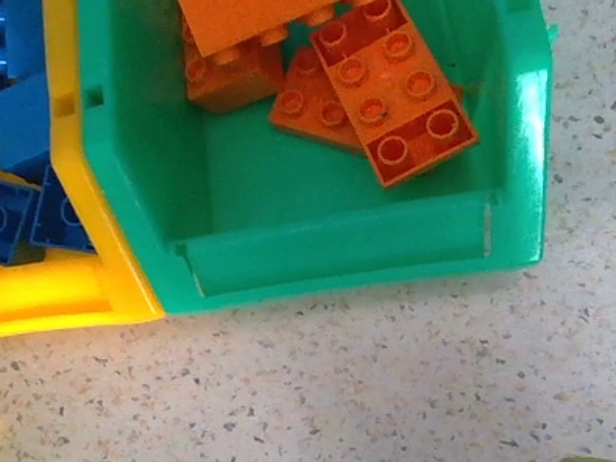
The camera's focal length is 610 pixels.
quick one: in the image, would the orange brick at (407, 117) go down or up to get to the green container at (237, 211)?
down
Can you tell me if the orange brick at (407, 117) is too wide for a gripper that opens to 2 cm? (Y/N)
Y
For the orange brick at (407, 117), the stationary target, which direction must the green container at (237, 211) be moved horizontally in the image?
right
